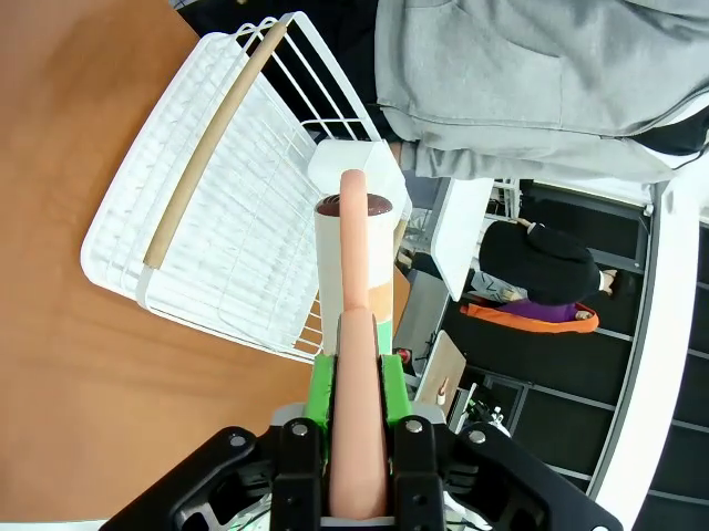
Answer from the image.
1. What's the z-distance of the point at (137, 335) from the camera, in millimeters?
410
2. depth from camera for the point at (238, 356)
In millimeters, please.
576
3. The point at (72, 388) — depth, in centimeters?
33.9
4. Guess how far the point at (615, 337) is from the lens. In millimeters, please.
3868
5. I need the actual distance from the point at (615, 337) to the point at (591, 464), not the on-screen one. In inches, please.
57.9
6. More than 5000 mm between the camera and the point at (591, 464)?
no
